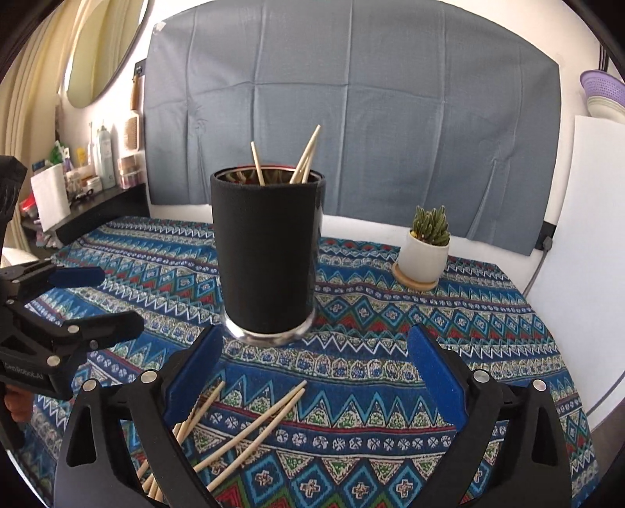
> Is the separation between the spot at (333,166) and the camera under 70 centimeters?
Yes
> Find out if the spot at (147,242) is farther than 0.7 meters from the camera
No
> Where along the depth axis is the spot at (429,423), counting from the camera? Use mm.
Approximately 162 millimeters
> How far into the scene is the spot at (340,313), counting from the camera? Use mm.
Approximately 282 millimeters
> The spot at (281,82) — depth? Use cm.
Approximately 41.5 centimeters
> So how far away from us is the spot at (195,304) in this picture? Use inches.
Approximately 10.9 inches
